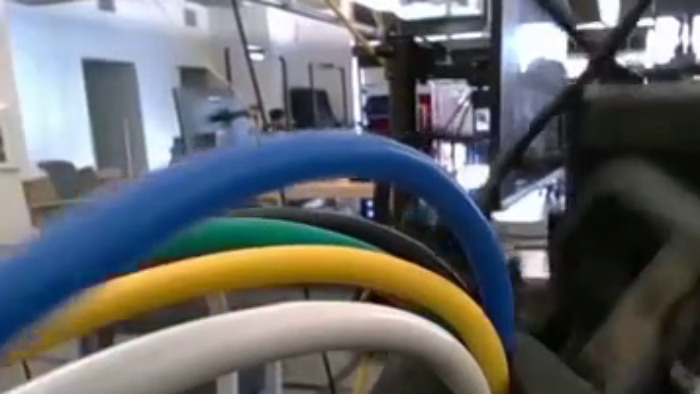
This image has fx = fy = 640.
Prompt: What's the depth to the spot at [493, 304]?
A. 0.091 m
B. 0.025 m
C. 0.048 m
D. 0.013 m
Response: A

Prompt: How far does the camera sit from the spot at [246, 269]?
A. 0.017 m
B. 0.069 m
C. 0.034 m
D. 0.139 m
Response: B

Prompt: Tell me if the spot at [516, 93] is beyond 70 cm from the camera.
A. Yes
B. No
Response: A

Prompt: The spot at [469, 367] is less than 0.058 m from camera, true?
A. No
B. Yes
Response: A

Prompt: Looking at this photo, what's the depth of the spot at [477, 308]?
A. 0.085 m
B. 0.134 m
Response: A

